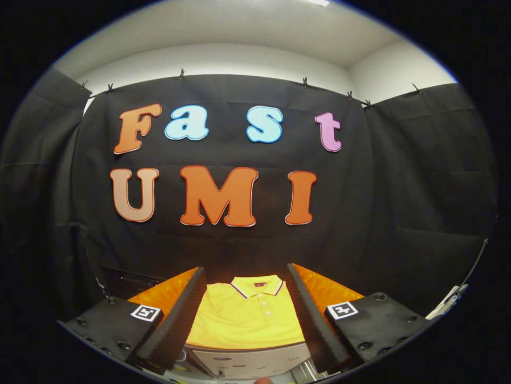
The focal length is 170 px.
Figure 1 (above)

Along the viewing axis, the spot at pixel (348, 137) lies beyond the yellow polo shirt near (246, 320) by 0.77 m.
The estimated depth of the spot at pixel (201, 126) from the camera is 0.91 m.
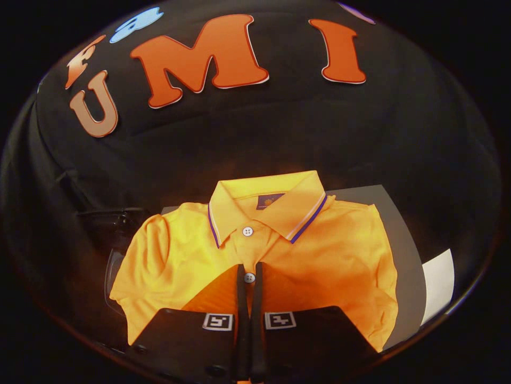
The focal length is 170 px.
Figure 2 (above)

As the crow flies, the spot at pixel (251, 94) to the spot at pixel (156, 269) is 0.56 m.
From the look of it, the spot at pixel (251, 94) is 0.46 m from the camera.
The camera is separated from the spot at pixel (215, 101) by 0.48 m.
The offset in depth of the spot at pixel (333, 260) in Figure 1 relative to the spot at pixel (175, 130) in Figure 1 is 0.19 m.
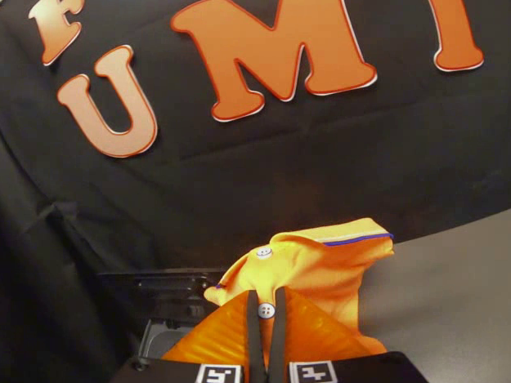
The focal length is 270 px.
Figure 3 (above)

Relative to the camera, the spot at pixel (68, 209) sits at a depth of 0.82 m.
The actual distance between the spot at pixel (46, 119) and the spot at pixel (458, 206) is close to 1.47 m.
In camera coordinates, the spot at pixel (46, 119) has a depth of 0.69 m.
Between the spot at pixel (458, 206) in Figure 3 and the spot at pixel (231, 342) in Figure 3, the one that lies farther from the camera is the spot at pixel (458, 206) in Figure 3.
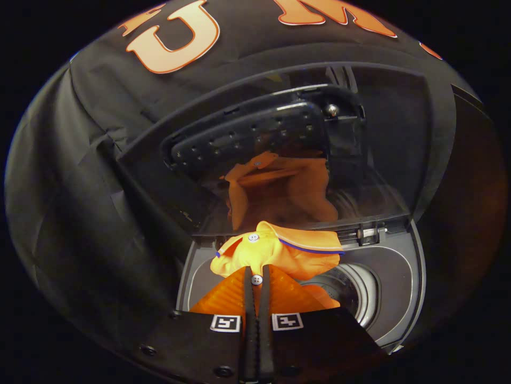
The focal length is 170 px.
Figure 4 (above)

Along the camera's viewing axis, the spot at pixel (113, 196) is 0.51 m out.
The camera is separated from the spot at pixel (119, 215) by 0.53 m.
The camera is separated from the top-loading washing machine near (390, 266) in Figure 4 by 0.17 m.
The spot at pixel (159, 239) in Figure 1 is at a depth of 0.83 m.
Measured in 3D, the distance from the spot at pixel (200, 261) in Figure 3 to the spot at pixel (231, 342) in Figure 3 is 0.99 m.
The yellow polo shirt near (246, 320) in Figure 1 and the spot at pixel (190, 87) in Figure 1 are 1.39 m apart.
